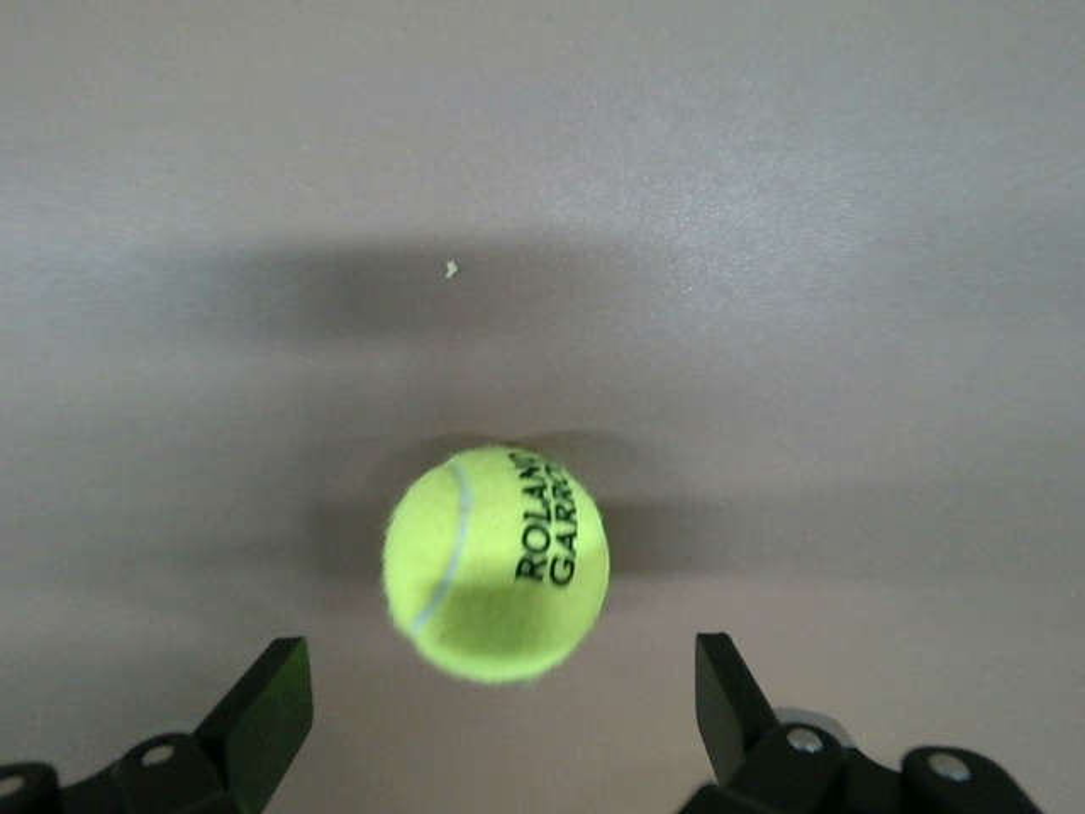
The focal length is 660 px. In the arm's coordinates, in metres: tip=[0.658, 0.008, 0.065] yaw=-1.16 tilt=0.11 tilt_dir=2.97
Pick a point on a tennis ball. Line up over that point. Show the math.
Tennis ball: at (497, 562)
Where the gripper would land: (505, 637)
Offset right in the image ≈ -0.002 m
Offset up in the image ≈ 0.020 m
Image right, in the arm's axes = (cos(yaw), sin(yaw)) = (cos(-1.16), sin(-1.16)) = (0.399, -0.917)
Image up, in the arm's axes = (-sin(yaw), cos(yaw)) = (0.917, 0.399)
Move = offset right · image right + offset up · image up = -0.002 · (0.399, -0.917) + 0.020 · (0.917, 0.399) = (0.018, 0.010) m
New position = tip + move = (0.658, 0.008) + (0.018, 0.010) = (0.676, 0.018) m
Length of the move = √(0.018² + 0.010²) = 0.021 m
Lined up before the move (within 0.02 m)? 0.021 ≥ 0.02, so no
